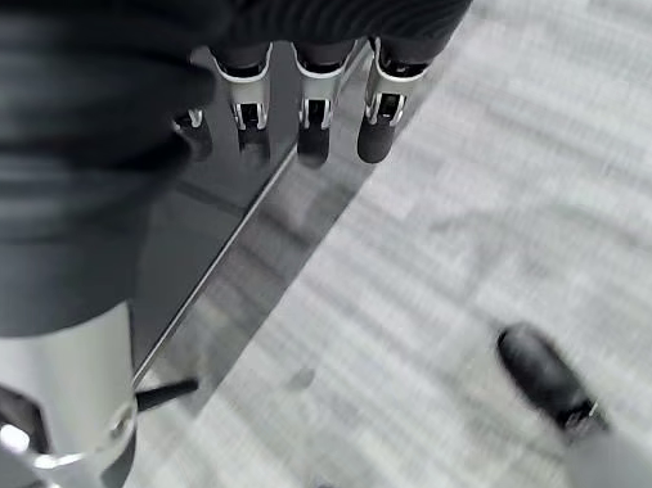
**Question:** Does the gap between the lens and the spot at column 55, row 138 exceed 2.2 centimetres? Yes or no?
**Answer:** Yes.

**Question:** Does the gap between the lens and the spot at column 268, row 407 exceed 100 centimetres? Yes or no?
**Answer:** No.

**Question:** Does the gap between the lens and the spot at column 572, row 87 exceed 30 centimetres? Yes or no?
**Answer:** Yes.

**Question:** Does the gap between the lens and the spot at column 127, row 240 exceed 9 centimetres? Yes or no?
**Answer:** No.

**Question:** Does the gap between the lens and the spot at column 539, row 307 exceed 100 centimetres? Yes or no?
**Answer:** No.

